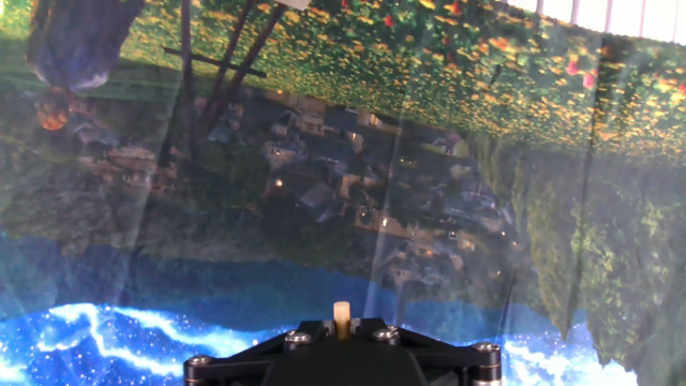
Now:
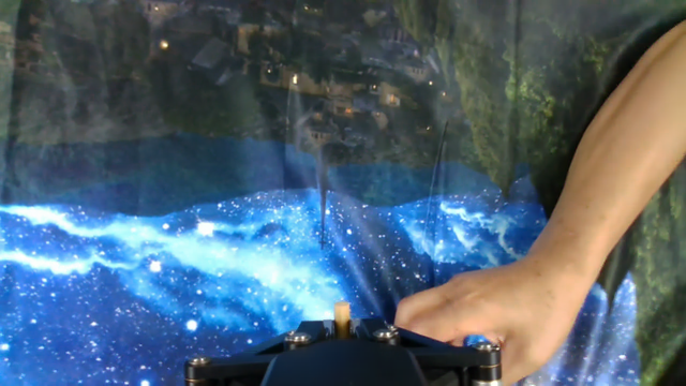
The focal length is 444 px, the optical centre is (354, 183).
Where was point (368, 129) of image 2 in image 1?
[445, 269]
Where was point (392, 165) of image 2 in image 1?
[464, 304]
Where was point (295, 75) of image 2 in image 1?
[385, 219]
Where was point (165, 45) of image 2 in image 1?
[280, 184]
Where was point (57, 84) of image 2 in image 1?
[183, 207]
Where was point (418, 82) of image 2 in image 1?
[492, 232]
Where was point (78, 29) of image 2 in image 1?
[209, 162]
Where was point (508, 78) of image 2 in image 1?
[574, 232]
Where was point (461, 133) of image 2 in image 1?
[528, 279]
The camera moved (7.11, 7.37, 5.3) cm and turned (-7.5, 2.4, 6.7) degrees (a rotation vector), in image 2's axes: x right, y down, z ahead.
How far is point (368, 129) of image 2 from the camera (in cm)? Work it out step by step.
In image 1: (445, 269)
Lens distortion: small
Corrected for the turn = (445, 269) rotated by (7.5, -2.4, -6.7) degrees = (430, 200)
Disparity in y = 200 - 129 = 71 px
Pixels from centre = 200 - 183 = 17 px
Depth = (focal length · move down - pixels from centre · move ahead) / disparity = (444 · 7.37 - 17 · 5.3) / 71 = (3272.28 - 90.1) / 71 = 3182.18 / 71 = 44.8 cm
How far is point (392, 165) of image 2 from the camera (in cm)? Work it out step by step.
In image 1: (464, 304)
Lens distortion: small
Corrected for the turn = (464, 304) rotated by (7.5, -2.4, -6.7) degrees = (452, 231)
Disparity in y = 231 - 165 = 66 px
Pixels from centre = 231 - 183 = 48 px
Depth = (focal length · move down - pixels from centre · move ahead) / disparity = (444 · 7.37 - 48 · 5.3) / 66 = (3272.28 - 254.4) / 66 = 3017.88 / 66 = 45.7 cm
